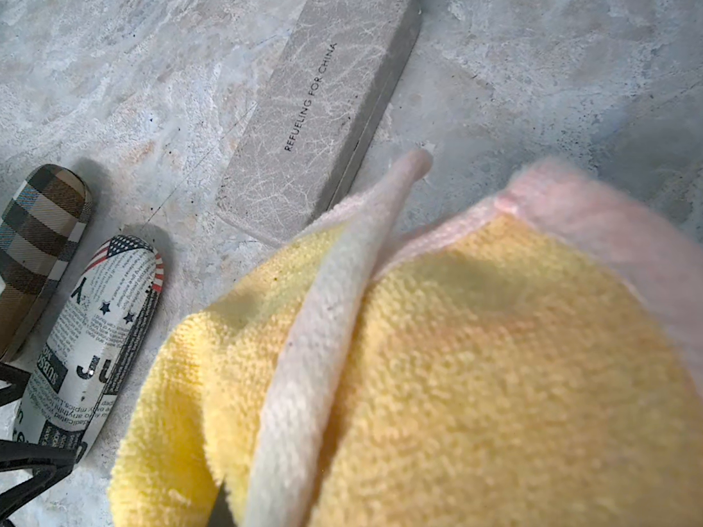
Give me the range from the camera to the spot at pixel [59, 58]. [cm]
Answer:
About 37.6cm.
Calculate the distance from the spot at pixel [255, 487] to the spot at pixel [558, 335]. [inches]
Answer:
The distance is about 2.2in.
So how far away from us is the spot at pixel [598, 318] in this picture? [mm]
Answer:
It's 82mm away.
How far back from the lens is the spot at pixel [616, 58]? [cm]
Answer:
Somewhere near 26.5cm.
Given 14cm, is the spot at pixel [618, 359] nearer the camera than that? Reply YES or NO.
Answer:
YES
